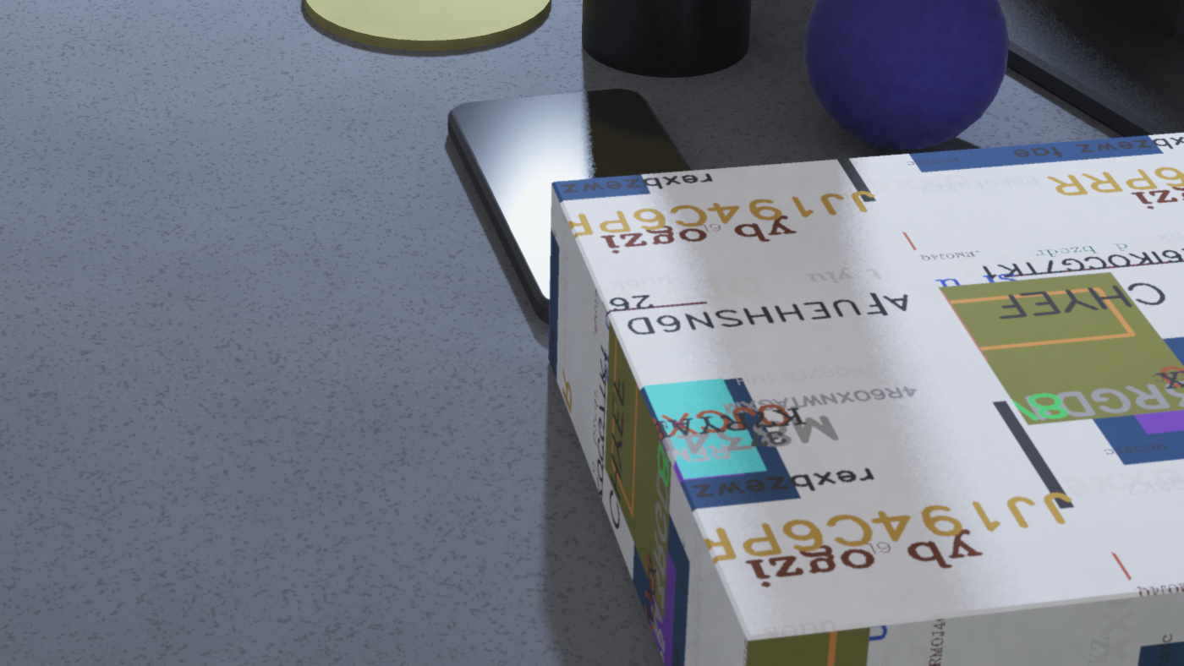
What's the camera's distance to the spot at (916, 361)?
From the lens, the spot at (916, 361) is about 25.4 inches away.

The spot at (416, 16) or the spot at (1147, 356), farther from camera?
From the camera's viewpoint, the farther of the spot at (416, 16) and the spot at (1147, 356) is the spot at (416, 16).

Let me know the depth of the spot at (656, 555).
The spot at (656, 555) appears at a camera distance of 24.8 inches.

